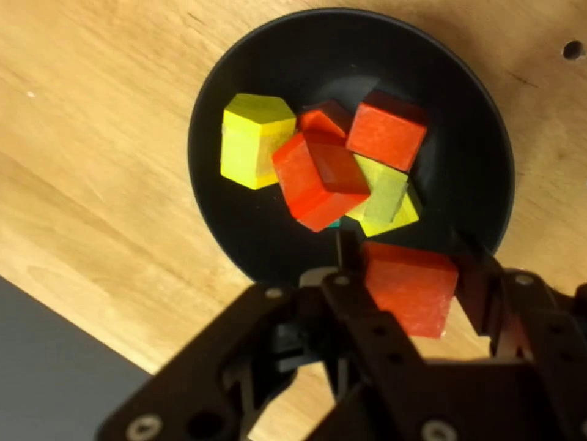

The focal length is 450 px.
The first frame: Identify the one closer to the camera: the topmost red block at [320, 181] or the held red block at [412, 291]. the held red block
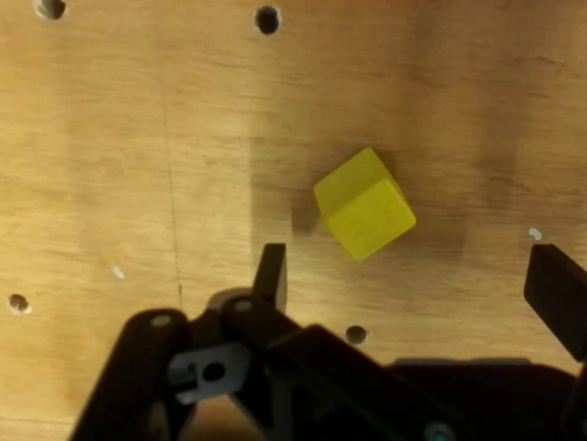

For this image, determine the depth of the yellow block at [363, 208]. roughly 0.157 m
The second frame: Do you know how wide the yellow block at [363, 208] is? roughly 0.029 m
